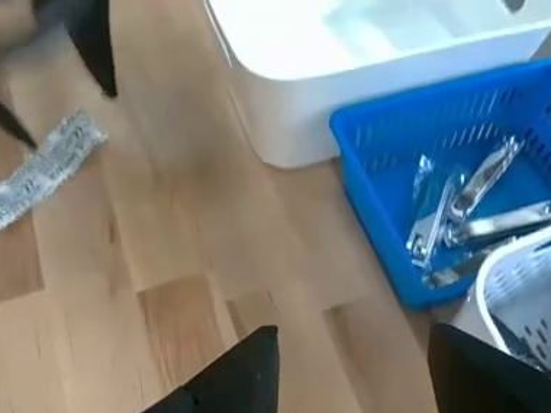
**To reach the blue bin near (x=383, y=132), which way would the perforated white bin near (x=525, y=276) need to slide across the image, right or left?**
Left.

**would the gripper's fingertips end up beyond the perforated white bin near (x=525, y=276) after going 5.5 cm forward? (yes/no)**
No.

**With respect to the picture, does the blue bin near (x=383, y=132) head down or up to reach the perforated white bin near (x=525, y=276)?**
Down.

